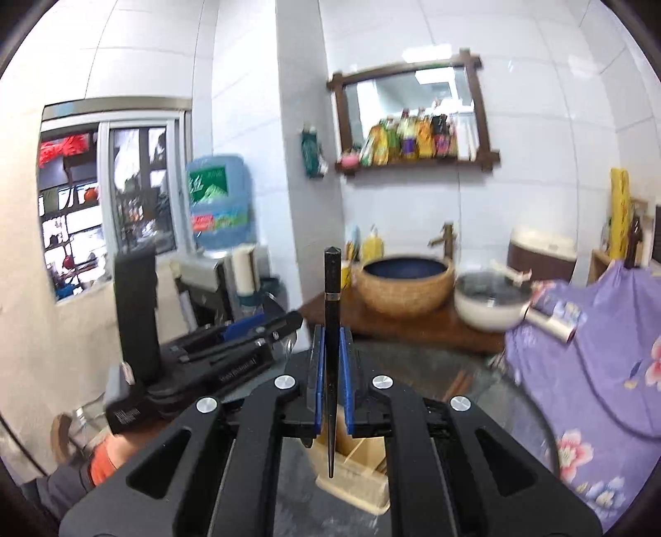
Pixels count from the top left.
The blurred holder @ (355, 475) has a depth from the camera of 22.5 centimetres.
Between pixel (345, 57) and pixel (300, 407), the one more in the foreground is pixel (300, 407).
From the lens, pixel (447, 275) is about 80.5 centimetres away.
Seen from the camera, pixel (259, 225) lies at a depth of 108.0 centimetres.
